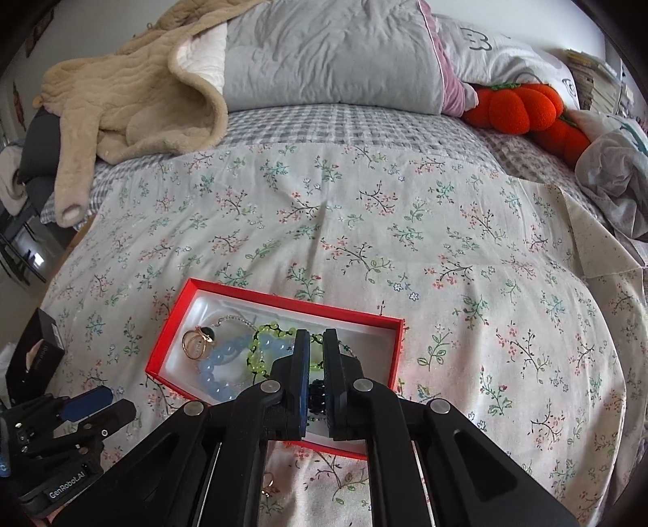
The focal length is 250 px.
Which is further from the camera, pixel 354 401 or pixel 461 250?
pixel 461 250

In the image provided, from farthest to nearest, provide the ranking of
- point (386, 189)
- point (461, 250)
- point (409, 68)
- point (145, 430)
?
point (409, 68) → point (386, 189) → point (461, 250) → point (145, 430)

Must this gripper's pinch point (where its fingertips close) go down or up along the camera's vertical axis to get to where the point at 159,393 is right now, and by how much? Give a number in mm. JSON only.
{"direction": "down", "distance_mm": 81}

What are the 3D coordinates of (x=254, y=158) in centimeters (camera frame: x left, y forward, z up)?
(10.2, 37.0, 19.0)

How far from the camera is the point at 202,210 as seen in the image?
0.38m

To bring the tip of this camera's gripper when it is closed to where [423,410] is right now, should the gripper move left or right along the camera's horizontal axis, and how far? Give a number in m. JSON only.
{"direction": "right", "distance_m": 0.034}

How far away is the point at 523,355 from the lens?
0.18 m

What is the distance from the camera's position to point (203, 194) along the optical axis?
0.39m

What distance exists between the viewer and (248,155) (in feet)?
1.22

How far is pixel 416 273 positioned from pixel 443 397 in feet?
0.42

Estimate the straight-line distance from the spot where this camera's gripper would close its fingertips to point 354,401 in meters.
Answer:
0.06

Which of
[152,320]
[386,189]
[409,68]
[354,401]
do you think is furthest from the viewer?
[409,68]

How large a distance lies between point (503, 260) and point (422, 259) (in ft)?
0.40

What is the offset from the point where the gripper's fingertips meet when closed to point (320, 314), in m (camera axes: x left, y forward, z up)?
(-0.002, 0.049, 0.008)

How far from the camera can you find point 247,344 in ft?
0.60

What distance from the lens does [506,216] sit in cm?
29.1

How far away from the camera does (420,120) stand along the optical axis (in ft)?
1.55

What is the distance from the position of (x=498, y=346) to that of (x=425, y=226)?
185 mm

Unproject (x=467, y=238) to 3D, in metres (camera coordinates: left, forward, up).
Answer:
(-0.202, 0.288, 0.048)

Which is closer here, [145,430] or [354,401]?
[354,401]

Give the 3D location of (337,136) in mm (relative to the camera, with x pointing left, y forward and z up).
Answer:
(-36, 387, 241)

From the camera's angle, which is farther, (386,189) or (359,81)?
(359,81)

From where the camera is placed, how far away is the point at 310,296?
0.781ft

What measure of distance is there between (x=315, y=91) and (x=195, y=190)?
1.287 feet

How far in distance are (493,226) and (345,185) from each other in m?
0.23

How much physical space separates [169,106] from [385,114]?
0.62 m

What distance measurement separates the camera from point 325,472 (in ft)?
0.48
